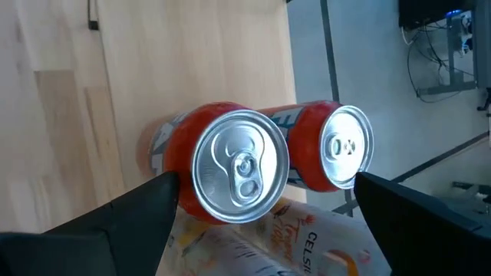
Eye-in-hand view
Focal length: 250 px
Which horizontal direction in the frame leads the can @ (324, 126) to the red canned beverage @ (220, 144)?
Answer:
left
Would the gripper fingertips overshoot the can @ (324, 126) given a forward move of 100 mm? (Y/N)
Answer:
Y
